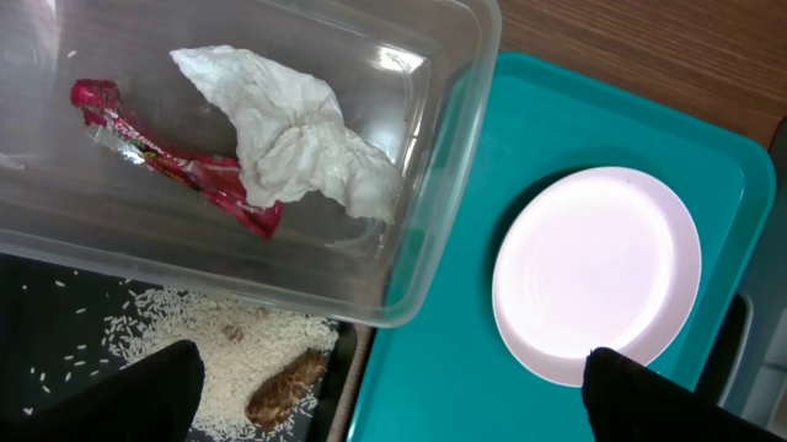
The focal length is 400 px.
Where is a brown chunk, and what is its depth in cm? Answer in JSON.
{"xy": [279, 393], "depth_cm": 30.2}
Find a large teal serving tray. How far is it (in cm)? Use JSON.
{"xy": [449, 391], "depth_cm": 34.6}
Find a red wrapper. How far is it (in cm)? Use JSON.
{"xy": [209, 172], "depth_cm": 25.6}
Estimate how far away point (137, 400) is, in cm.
7.2
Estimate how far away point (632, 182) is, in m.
0.32
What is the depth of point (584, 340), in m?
0.35
